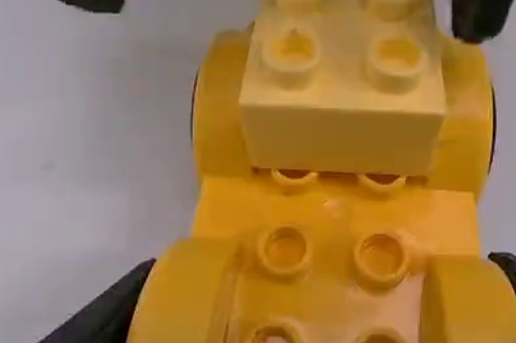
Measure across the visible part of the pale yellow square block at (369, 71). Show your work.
Actual size ≈ 3.2 cm
Edges: (244, 68), (441, 73)
Apparent size = √((441 − 244)² + (73 − 68)²) = 197 px
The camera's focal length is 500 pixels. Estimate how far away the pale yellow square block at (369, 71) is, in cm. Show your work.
Distance = focal length × actual size ÷ apparent size = 500 × 3.2 ÷ 197 = 8.1 cm
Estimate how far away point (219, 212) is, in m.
0.089
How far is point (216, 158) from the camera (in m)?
0.092
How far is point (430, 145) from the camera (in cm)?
8.3
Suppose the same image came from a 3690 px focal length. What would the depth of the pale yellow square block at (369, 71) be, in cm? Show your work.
Distance = focal length × actual size ÷ apparent size = 3690 × 3.2 ÷ 197 = 59.9 cm
